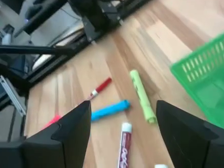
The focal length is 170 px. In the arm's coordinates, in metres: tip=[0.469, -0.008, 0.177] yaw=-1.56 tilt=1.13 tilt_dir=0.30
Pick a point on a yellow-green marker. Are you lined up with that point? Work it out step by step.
Yellow-green marker: pixel (142, 102)
Where the gripper would land, going straight down: (182, 163)
Gap right in the picture: about -0.041 m
Gap up in the picture: about 0.103 m
Picture right, in the arm's axes = (cos(yaw), sin(yaw)) = (cos(-1.56), sin(-1.56)) = (0.011, -1.000)
Picture up, in the arm's axes = (-sin(yaw), cos(yaw)) = (1.000, 0.011)
Move = gap right * picture right + gap up * picture up = -0.041 * (0.011, -1.000) + 0.103 * (1.000, 0.011) = (0.103, 0.042) m
Target = tip + move = (0.469, -0.008) + (0.103, 0.042) = (0.572, 0.034) m
Length of the move = sqrt(0.103^2 + 0.042^2) = 0.111 m
Lined up (within 0.02 m)? 0.111 >= 0.02, so no
